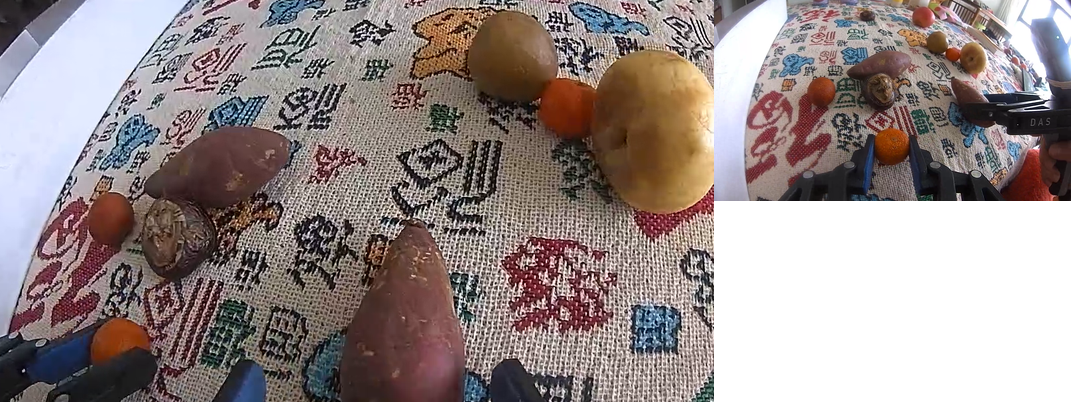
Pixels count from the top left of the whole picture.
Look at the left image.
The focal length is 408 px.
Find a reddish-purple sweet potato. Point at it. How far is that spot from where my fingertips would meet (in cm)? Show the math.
Where the fingertips would meet: at (378, 372), depth ≈ 12.9 cm
Reddish-purple sweet potato: at (403, 354), depth ≈ 11.3 cm
Forward = object depth - fingertip depth = 11.3 - 12.9 = -1.6 cm
Right of the fingertips ≈ 0.7 cm
Down from the fingertips ≈ -1.0 cm
Total distance = sqrt(forward^2 + right^2 + down^2) = sqrt((-1.6)^2 + 0.7^2 + (-1.0)^2) = 2.0 cm
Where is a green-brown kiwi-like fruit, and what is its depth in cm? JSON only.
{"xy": [512, 55], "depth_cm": 17.0}
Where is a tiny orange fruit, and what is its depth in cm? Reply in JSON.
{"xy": [566, 108], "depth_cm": 16.5}
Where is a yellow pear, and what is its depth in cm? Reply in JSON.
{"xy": [658, 131], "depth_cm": 11.4}
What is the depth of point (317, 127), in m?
0.217
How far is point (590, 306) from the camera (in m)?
0.142
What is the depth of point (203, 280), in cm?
18.8
